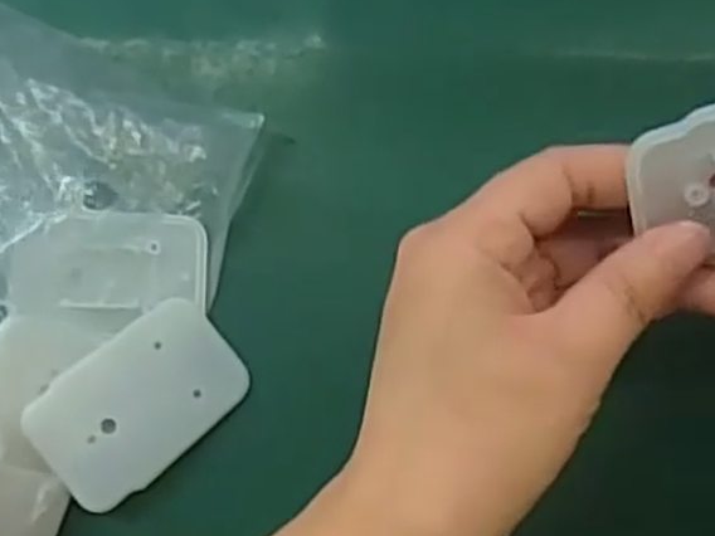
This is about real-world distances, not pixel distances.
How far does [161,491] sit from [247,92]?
0.138 m

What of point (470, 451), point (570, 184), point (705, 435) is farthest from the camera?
point (705, 435)

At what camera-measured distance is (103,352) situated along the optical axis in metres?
0.320

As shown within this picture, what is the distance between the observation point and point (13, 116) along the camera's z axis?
34.1cm

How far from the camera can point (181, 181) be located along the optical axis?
0.336m

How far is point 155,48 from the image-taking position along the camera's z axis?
338 mm

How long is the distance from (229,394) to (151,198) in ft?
0.237

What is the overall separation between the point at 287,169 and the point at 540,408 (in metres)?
0.147

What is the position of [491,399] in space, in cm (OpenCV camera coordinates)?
(3.0, 2.9, 22.2)

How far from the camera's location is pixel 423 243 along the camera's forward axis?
0.796 feet

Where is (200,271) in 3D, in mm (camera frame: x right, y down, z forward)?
(-53, 1, 330)

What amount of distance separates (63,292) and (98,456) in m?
0.058

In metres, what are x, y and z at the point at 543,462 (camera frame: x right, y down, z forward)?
(0.043, 0.045, 0.229)

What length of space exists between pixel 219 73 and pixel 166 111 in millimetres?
22

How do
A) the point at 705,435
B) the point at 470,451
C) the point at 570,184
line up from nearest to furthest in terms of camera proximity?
the point at 470,451
the point at 570,184
the point at 705,435

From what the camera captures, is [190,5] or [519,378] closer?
[519,378]

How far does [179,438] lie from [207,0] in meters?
0.149

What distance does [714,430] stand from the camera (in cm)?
31.4

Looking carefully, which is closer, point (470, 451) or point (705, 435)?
point (470, 451)

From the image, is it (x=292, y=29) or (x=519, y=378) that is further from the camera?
(x=292, y=29)

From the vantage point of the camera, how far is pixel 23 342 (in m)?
0.316

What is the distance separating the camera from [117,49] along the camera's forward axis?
33.8 centimetres

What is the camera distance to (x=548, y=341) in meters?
0.231
